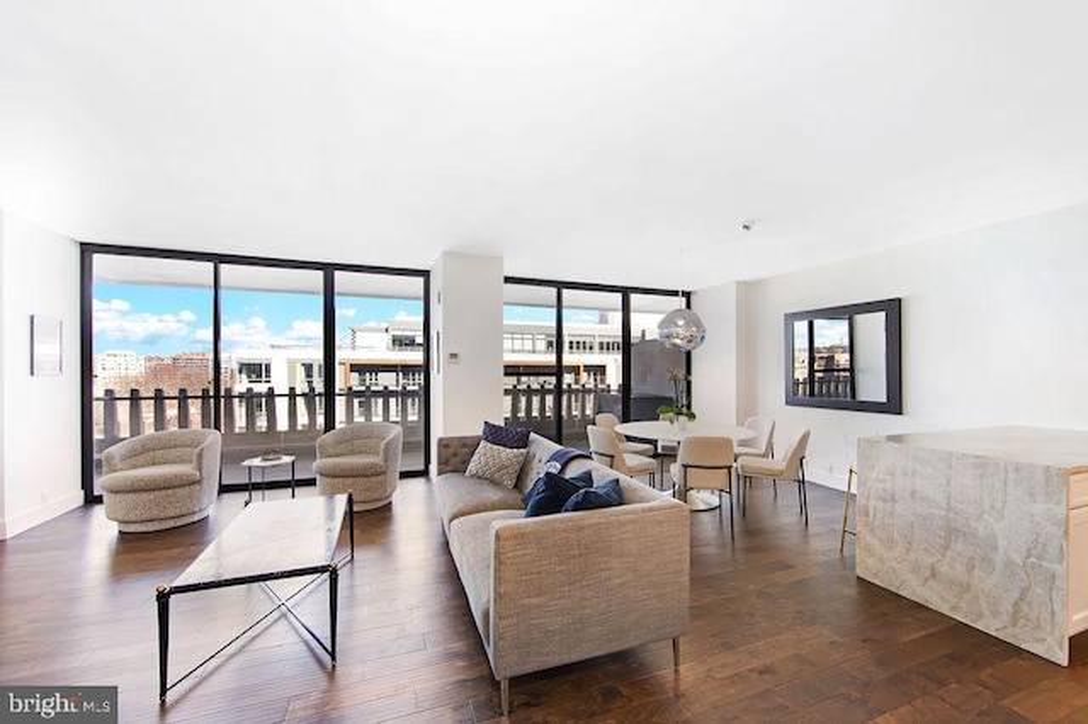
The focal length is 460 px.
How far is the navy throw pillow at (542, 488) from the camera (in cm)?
252.3
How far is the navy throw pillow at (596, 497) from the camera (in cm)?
206.2
